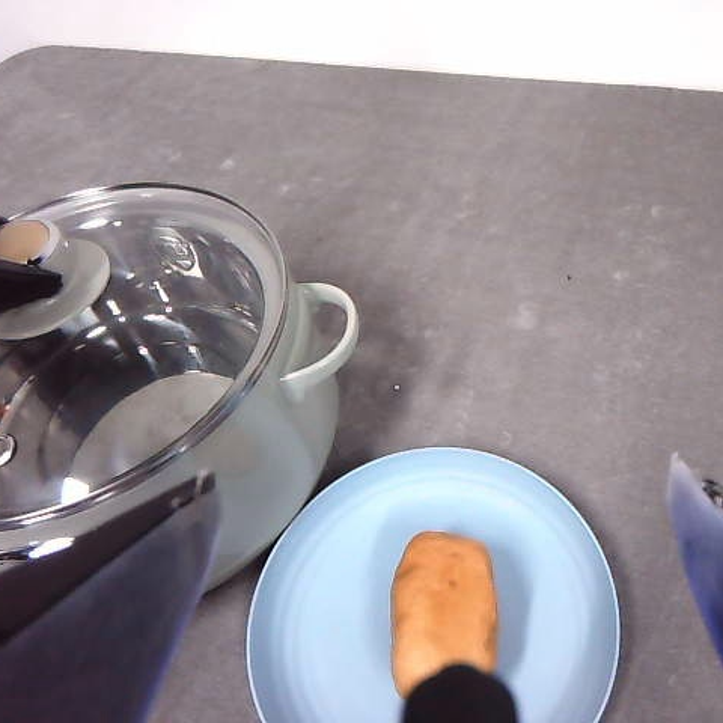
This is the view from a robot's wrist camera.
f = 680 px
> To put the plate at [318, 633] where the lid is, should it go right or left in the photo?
Left
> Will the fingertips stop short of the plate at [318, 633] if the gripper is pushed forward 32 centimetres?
No
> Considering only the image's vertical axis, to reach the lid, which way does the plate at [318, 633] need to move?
Up
